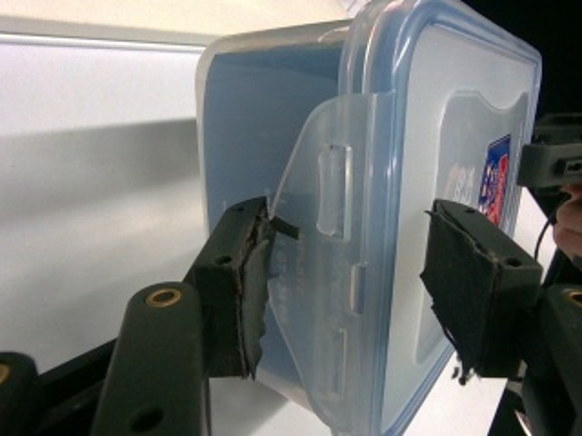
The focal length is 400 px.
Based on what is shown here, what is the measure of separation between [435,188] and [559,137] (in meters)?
0.187

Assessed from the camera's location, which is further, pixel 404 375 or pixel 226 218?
pixel 404 375

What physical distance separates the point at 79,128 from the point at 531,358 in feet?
0.609

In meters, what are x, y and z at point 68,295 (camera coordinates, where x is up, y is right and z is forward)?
(-0.028, -0.080, 0.145)

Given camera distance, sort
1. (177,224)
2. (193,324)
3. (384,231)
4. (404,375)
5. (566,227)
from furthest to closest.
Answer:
(566,227) > (177,224) > (404,375) > (384,231) > (193,324)

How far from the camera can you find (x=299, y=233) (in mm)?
104

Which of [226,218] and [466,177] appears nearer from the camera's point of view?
[226,218]

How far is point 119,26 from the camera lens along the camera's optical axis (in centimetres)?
20.0

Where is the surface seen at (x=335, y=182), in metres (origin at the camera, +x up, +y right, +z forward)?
(0.008, 0.011, 0.093)

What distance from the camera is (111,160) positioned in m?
0.180

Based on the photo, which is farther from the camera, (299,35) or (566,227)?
(566,227)

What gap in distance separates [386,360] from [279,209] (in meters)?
0.049

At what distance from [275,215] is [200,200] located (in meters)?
0.097

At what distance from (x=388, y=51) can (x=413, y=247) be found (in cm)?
5.2

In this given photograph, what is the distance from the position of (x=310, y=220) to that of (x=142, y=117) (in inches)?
5.43

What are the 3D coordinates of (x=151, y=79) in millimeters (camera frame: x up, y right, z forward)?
(75, -74, 215)

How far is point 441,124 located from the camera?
116 mm

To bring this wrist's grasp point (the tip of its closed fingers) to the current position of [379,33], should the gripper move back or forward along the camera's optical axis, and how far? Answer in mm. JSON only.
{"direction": "back", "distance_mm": 28}

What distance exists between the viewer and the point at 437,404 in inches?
9.22

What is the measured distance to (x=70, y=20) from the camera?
0.183 m

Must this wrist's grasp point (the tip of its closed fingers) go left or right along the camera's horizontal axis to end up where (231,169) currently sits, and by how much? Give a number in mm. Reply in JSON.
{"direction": "left", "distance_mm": 37}

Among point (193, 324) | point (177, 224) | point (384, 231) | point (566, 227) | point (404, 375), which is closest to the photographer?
point (193, 324)

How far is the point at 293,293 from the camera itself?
11.2 centimetres

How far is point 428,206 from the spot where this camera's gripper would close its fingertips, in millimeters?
27

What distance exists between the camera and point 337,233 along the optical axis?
9.5cm

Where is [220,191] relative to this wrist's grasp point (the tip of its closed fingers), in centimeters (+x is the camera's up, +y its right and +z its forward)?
(1.6, -4.2, 3.3)

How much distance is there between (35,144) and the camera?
0.162 meters
